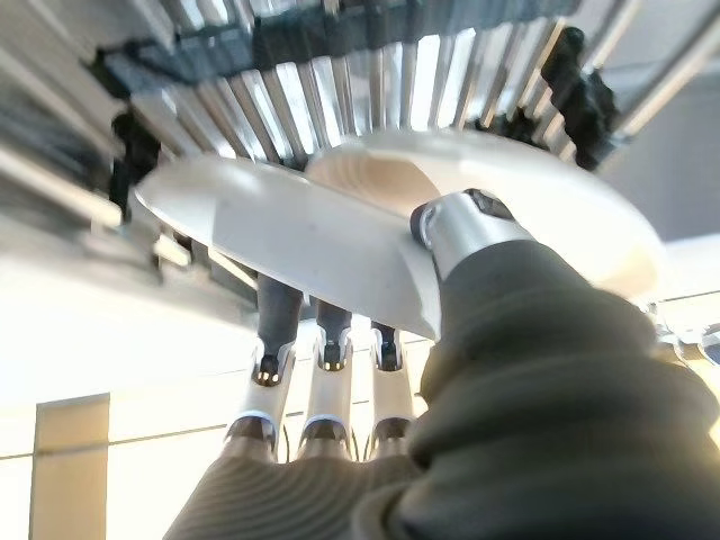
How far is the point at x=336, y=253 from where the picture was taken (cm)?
In this image, the depth of the point at x=336, y=253 is roughly 10.3 centimeters.
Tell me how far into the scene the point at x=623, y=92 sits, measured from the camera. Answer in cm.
From the viewpoint of this photo, the point at x=623, y=92 is 36.8 centimeters away.
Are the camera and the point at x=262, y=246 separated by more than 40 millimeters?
yes
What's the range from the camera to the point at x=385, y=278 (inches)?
In this image, the depth of the point at x=385, y=278 is roughly 4.0 inches.
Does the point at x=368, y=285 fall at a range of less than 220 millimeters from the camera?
yes
